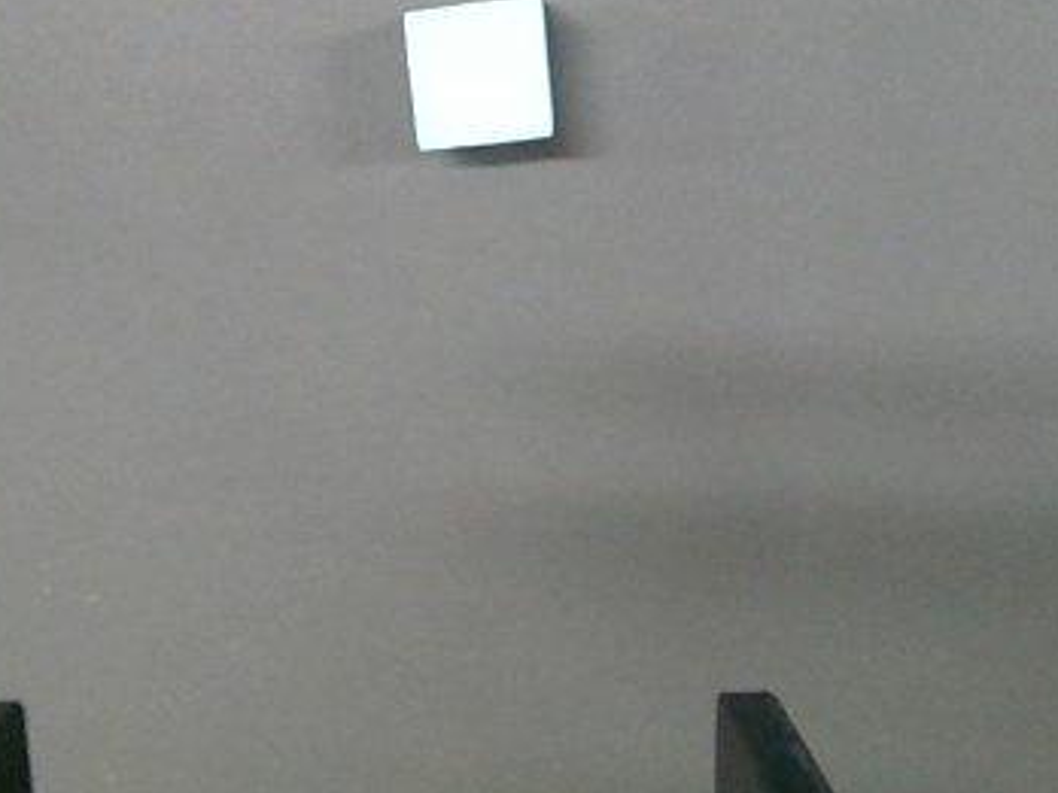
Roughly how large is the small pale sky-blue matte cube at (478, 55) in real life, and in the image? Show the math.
Physical size ≈ 6.2 cm
Edges: (473, 5), (488, 144)
Size in the image = √((488 − 473)² + (144 − 5)²) = 140 px
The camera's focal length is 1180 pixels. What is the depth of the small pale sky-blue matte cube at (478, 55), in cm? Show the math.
Depth = focal length × physical size / size in the image = 1180 × 6.2 / 140 = 52.3 cm
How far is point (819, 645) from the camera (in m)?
0.606
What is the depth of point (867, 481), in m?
0.584
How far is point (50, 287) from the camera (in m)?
0.604
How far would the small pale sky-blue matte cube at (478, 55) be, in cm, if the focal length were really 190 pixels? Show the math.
Depth = focal length × physical size / size in the image = 190 × 6.2 / 140 = 8.4 cm
